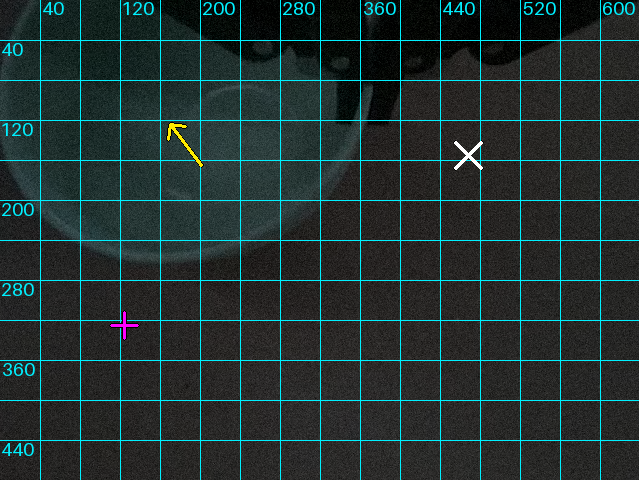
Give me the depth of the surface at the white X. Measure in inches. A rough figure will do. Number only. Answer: 10
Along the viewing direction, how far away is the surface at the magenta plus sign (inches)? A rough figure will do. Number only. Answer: 8
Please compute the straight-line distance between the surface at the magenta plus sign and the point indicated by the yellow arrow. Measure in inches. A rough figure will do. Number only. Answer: 3
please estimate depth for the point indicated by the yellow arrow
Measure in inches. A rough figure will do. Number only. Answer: 8
